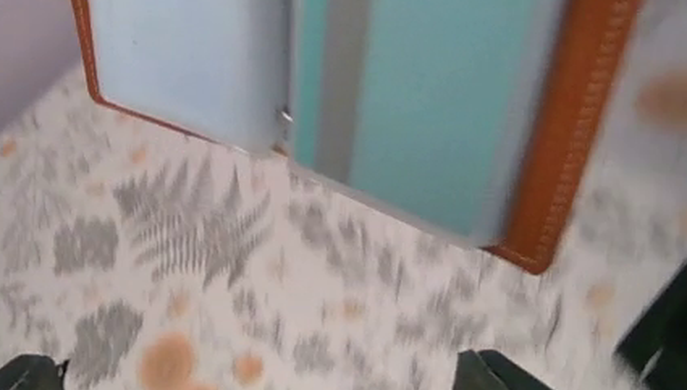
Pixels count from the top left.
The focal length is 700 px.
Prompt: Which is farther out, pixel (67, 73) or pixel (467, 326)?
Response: Pixel (67, 73)

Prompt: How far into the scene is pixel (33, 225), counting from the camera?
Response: 550 millimeters

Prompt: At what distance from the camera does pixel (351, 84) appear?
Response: 172 millimeters

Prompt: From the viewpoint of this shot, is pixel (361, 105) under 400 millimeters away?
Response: Yes

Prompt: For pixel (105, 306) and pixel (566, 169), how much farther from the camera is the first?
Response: 320 millimeters

